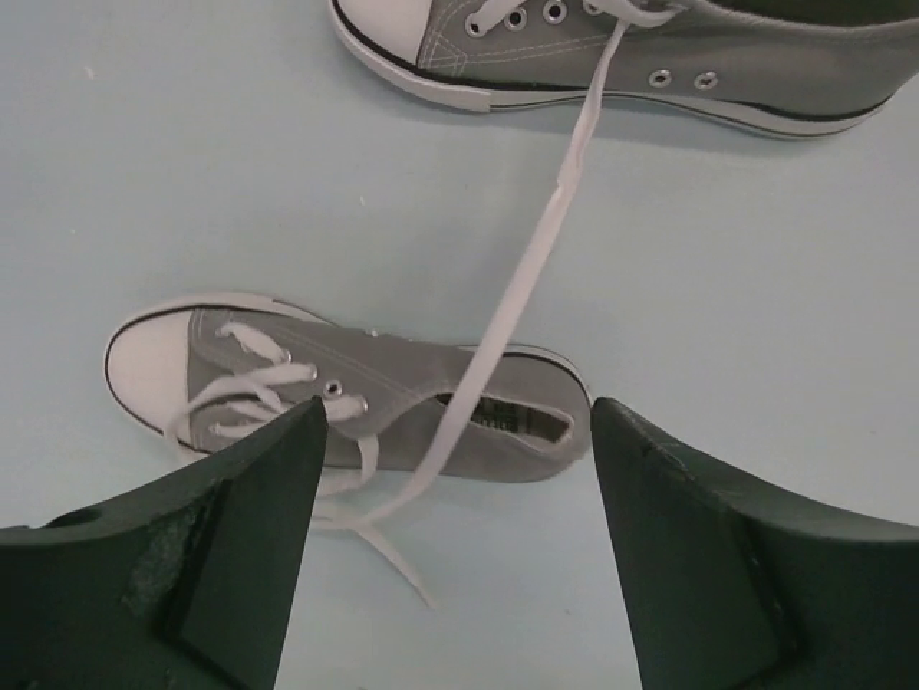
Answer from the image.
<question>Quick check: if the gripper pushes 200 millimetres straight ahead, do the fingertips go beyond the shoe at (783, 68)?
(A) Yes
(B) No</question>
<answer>A</answer>
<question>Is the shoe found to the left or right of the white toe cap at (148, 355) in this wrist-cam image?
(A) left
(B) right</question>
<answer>B</answer>
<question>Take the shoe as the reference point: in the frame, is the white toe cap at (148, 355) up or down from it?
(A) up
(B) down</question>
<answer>B</answer>
